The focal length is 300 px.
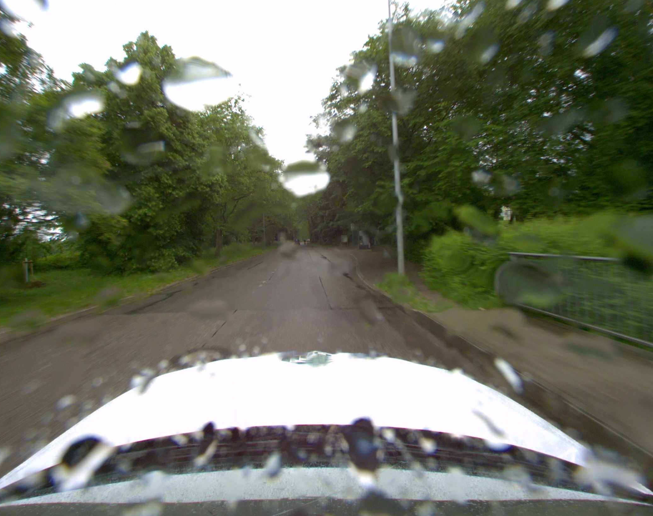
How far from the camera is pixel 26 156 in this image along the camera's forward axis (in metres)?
6.57

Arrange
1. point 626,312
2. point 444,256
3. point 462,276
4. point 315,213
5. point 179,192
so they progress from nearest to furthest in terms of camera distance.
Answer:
point 626,312 → point 462,276 → point 444,256 → point 179,192 → point 315,213

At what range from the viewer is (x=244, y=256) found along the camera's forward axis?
92.3 feet

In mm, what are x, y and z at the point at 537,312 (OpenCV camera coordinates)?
(3204, 814, 5033)

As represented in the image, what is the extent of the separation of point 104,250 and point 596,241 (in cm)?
1889

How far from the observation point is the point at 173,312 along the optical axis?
22.6ft

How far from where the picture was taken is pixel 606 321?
13.3 feet

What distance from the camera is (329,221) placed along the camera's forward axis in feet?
178

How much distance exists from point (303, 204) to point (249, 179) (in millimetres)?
48131

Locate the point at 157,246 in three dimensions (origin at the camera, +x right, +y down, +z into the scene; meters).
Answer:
(-8.80, -0.60, 15.05)

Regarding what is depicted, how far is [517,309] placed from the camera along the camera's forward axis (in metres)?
5.52

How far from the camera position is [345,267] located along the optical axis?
17.8 m

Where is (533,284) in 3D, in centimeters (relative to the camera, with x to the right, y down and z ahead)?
(344, 43, 546)

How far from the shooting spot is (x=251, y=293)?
354 inches

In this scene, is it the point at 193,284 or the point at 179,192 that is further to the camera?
the point at 179,192

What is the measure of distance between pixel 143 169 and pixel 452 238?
14424mm

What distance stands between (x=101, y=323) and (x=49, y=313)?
118cm

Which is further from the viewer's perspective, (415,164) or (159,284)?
(415,164)

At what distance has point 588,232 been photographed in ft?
19.2

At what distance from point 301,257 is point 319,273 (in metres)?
12.3

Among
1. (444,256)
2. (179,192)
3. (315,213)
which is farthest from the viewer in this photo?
(315,213)

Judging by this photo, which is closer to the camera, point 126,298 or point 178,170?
point 126,298

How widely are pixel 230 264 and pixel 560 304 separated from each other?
1827cm
